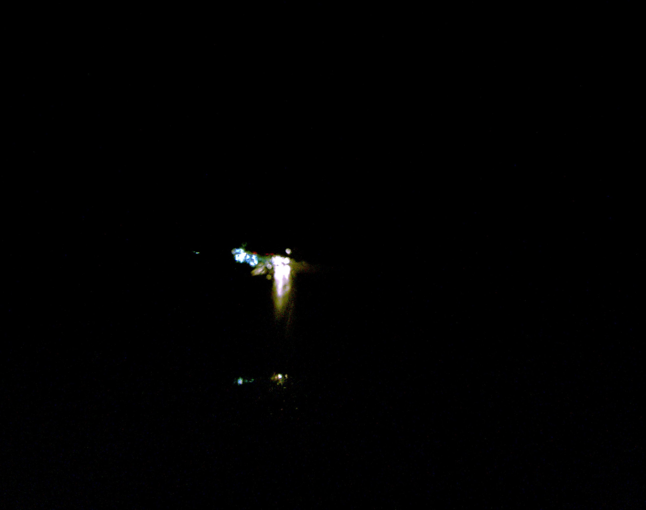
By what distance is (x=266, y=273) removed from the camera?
69.6ft

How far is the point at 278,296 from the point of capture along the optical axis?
383 inches

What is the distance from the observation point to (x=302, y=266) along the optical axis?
1193 inches

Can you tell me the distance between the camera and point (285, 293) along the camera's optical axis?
33.7 feet

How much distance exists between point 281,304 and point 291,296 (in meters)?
1.58

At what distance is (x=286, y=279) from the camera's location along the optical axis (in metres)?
16.6

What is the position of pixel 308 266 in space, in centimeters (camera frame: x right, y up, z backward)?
(-215, -119, -3005)

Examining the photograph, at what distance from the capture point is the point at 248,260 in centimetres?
4704

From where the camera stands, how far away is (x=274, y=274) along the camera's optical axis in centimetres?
2173

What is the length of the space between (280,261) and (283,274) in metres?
12.8

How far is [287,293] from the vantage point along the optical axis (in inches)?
408

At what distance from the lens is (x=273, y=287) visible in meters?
12.6

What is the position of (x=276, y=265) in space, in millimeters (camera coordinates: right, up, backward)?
(-7272, -1163, -34598)

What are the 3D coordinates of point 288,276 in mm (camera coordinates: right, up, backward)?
(-2943, -1574, -18679)
